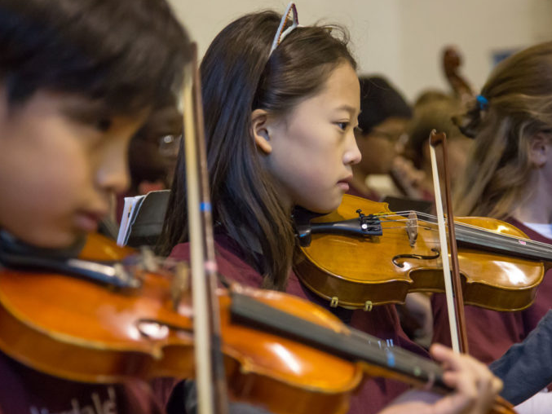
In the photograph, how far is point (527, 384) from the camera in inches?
44.7

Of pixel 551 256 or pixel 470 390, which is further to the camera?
pixel 551 256

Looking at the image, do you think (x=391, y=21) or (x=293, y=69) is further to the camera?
(x=391, y=21)

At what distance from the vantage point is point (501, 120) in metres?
1.72

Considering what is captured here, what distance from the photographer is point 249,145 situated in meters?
1.20

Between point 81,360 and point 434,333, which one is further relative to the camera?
point 434,333

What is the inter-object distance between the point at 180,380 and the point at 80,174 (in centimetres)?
37

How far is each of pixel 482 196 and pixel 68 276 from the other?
1185 mm

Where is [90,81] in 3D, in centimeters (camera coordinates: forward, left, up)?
(71, 17, 12)

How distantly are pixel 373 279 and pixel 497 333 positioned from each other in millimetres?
354

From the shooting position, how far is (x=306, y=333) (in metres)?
0.77

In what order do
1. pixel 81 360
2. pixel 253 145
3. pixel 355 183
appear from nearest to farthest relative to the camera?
1. pixel 81 360
2. pixel 253 145
3. pixel 355 183

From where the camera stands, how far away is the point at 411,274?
4.15ft

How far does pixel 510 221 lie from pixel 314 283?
0.63m

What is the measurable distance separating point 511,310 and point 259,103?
58 centimetres

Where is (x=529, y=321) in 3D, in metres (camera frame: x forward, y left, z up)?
(1.48, -0.50, -0.23)

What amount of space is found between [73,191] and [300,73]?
586 millimetres

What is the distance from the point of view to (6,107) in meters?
0.71

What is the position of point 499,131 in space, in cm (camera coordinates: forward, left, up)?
(172, -51, 17)

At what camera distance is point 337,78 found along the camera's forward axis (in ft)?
4.06

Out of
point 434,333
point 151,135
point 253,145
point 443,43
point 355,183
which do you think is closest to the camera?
point 253,145

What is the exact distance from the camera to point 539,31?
517cm

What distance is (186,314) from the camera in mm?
755
